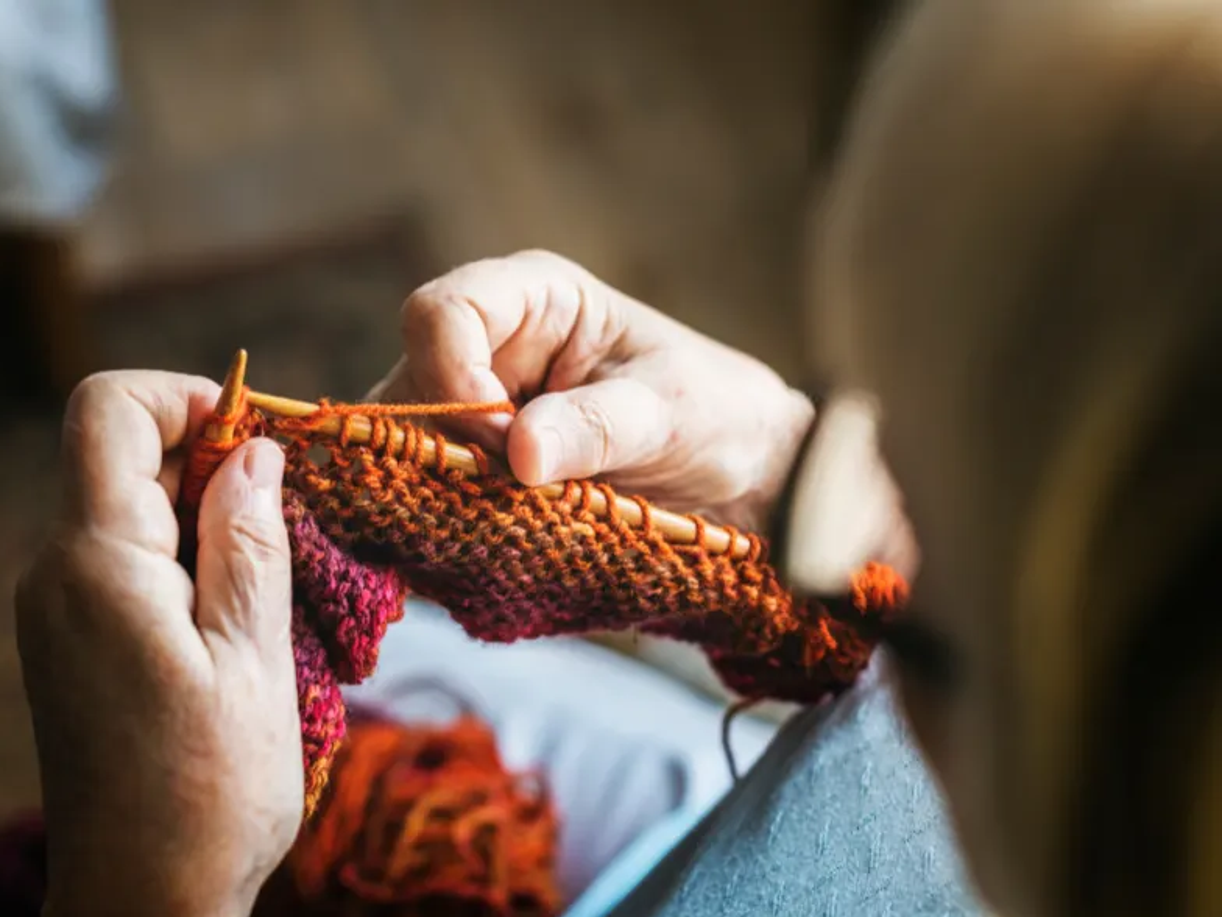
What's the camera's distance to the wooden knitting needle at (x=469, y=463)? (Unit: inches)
18.7 inches
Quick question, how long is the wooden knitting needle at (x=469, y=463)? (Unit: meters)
0.150 meters
